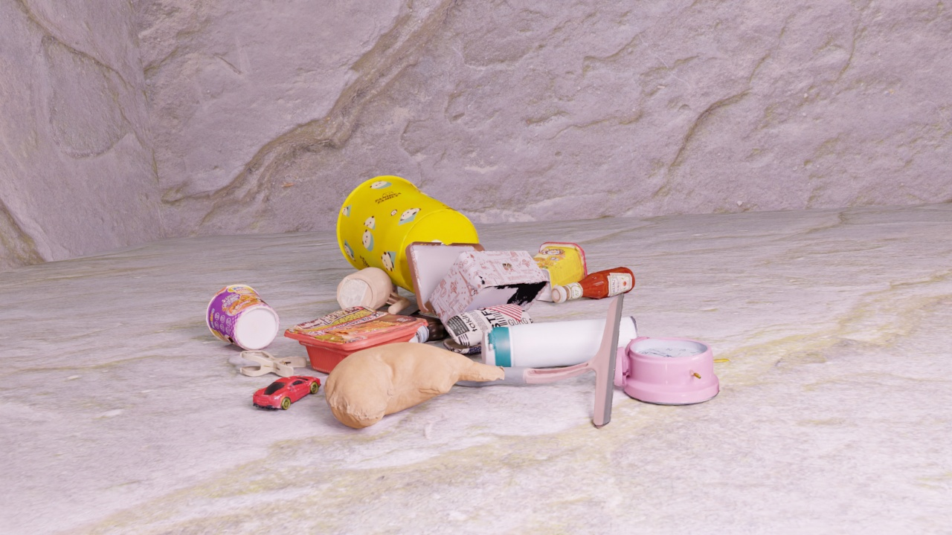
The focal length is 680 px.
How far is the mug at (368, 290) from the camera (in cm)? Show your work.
Edges: (336, 295), (410, 302)
True span: about 14.1 cm
Span in pixels = sqrt((410 - 336)^2 + (302 - 295)^2) = 74 px
Depth = focal length * true span / span in pixels = 680 * 14.1 / 74 = 129.6 cm
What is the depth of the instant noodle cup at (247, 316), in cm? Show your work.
Edges: (206, 316), (279, 317)
True span: about 13.1 cm
Span in pixels = sqrt((279 - 206)^2 + (317 - 316)^2) = 73 px
Depth = focal length * true span / span in pixels = 680 * 13.1 / 73 = 122.0 cm
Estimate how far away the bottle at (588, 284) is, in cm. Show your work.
Edges: (551, 295), (635, 277)
True span: about 17.8 cm
Span in pixels = sqrt((635 - 551)^2 + (295 - 277)^2) = 86 px
Depth = focal length * true span / span in pixels = 680 * 17.8 / 86 = 140.7 cm
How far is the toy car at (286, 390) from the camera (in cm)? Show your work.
Edges: (258, 407), (314, 376)
True span: about 8.6 cm
Span in pixels = sqrt((314 - 258)^2 + (407 - 376)^2) = 64 px
Depth = focal length * true span / span in pixels = 680 * 8.6 / 64 = 91.4 cm
